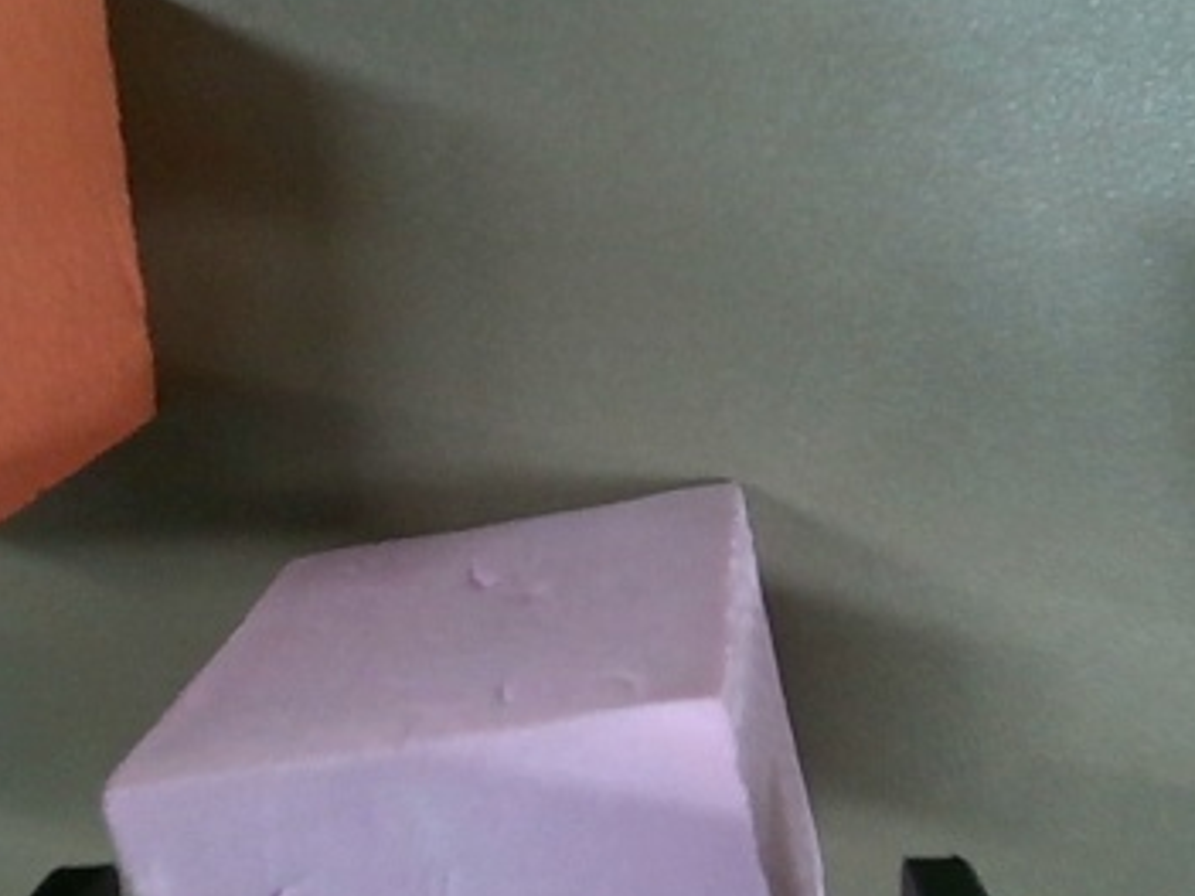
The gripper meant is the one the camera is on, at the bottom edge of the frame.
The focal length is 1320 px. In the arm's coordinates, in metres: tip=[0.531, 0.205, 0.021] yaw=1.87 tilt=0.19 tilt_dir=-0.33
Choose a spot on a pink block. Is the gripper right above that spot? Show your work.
Pink block: at (471, 856)
Going straight down, the gripper lands at: (517, 880)
Error right in the picture ≈ 0.004 m
Error up in the picture ≈ 0.029 m
Picture right, in the arm's axes = (cos(yaw), sin(yaw)) = (cos(1.87), sin(1.87)) = (-0.295, 0.956)
Picture up, in the arm's axes = (-sin(yaw), cos(yaw)) = (-0.956, -0.295)
Move = error right * picture right + error up * picture up = 0.004 * (-0.295, 0.956) + 0.029 * (-0.956, -0.295) = (-0.029, -0.005) m
Target = tip + move = (0.531, 0.205) + (-0.029, -0.005) = (0.502, 0.200) m
Distance to move = sqrt((-0.029)^2 + (-0.005)^2) = 0.029 m
Lined up (within 0.02 m)? 0.029 >= 0.02, so no
